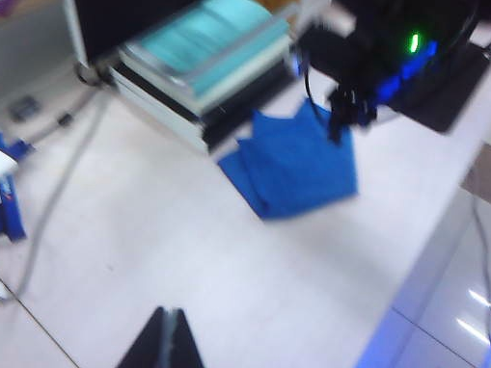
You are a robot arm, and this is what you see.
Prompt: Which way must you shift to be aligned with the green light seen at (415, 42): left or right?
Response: right

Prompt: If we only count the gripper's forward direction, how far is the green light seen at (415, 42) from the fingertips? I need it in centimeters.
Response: 32.2cm

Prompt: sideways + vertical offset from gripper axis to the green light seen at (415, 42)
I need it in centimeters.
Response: 18.8cm to the right and 3.6cm down

